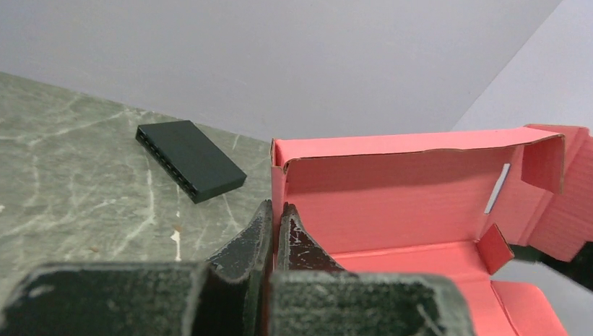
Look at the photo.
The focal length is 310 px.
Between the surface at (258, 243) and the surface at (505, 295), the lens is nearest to the surface at (258, 243).
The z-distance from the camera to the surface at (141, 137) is 48 cm.
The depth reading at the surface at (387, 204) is 16 cm.
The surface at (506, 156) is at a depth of 16 cm.
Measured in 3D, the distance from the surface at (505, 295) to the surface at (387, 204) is 8 cm.
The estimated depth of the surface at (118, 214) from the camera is 37 cm.
